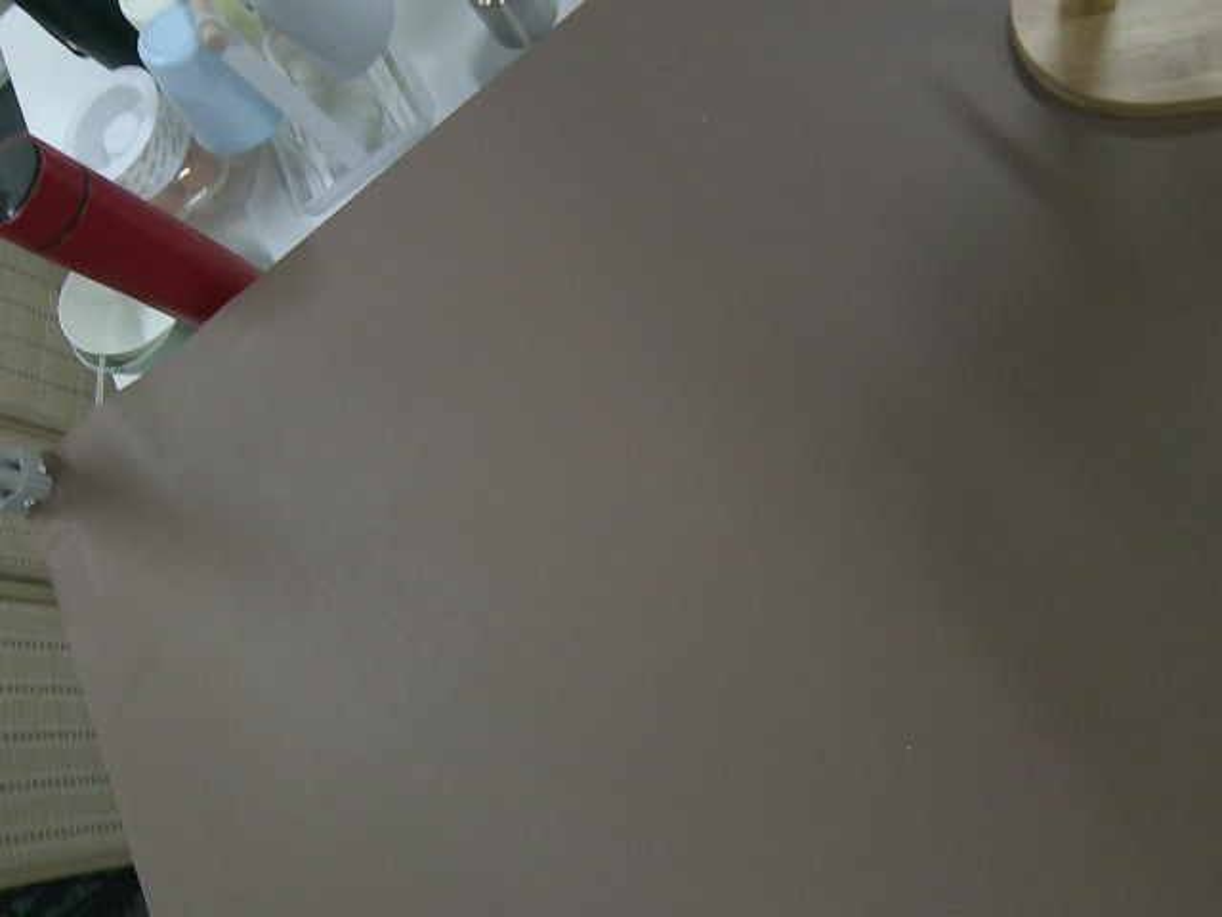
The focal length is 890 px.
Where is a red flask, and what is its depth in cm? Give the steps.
Pixel: (115, 228)
Edges: (79, 274), (130, 194)
Size in pixels = √((130 − 79)² + (274 − 194)²) = 95 px
Actual size ≈ 6.0 cm
Distance = focal length × actual size ÷ size in pixels = 890 × 6.0 ÷ 95 = 56.2 cm
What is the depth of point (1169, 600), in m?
0.352
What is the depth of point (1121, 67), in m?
0.402
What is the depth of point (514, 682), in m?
0.447
